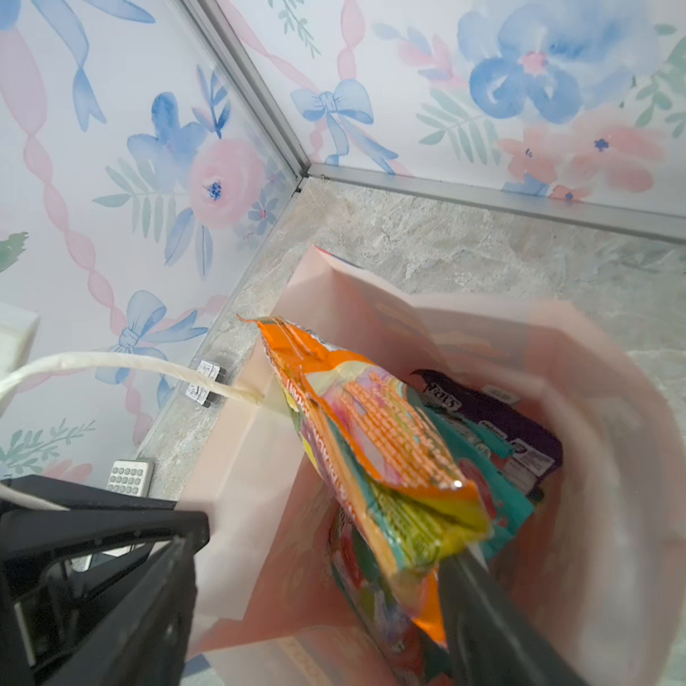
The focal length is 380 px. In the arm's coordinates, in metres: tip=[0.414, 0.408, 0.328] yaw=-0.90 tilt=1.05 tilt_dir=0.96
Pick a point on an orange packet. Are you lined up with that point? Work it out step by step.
Orange packet: pixel (391, 451)
Spot straight below the gripper: (471, 570)
Gap right in the picture ≈ 0.021 m (measured in the arm's xy plane; from this camera angle, the point appears left of the landing spot)
Gap up in the picture ≈ 0.024 m
Picture right, in the arm's axes = (cos(yaw), sin(yaw)) = (cos(-0.90), sin(-0.90)) = (0.622, -0.783)
Picture up, in the arm's axes = (-sin(yaw), cos(yaw)) = (0.783, 0.622)
Move = gap right × picture right + gap up × picture up = 0.021 × (0.622, -0.783) + 0.024 × (0.783, 0.622) = (0.032, -0.002) m
New position = tip + move = (0.414, 0.408) + (0.032, -0.002) = (0.446, 0.406) m
Distance to move = √(0.032² + (-0.002)²) = 0.032 m
Lined up (within 0.02 m)? 0.032 ≥ 0.02, so no
